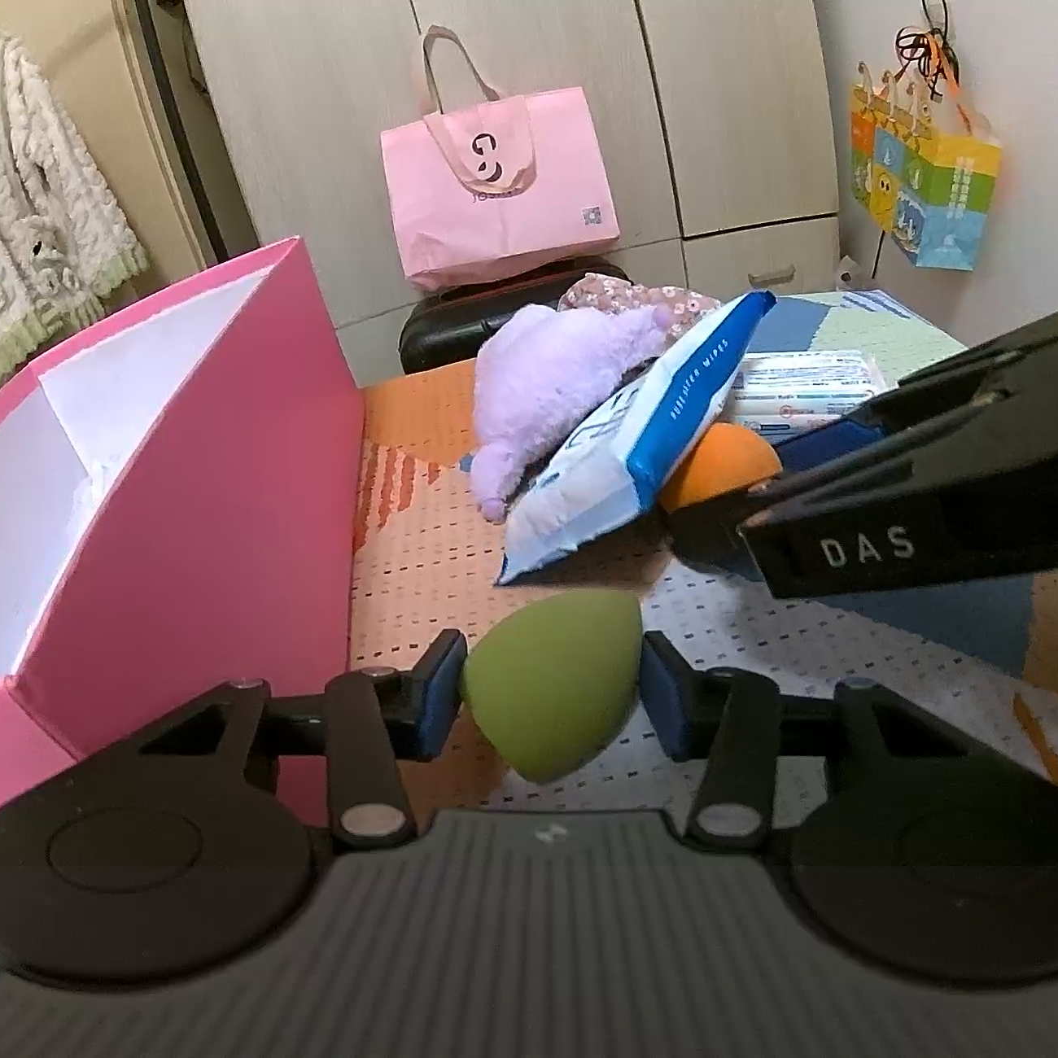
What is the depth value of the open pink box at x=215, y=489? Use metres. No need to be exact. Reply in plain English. The distance between the lens and the open pink box at x=215, y=489 is 0.13m.
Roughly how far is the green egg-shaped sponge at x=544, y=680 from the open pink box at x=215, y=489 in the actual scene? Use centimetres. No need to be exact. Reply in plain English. The open pink box at x=215, y=489 lies at a distance from the green egg-shaped sponge at x=544, y=680 of about 9cm.
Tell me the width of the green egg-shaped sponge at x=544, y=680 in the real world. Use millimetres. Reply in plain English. Measured across, the green egg-shaped sponge at x=544, y=680 comes to 44mm.
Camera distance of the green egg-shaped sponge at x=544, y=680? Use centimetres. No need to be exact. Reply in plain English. Measured from the camera, the green egg-shaped sponge at x=544, y=680 is 13cm away.
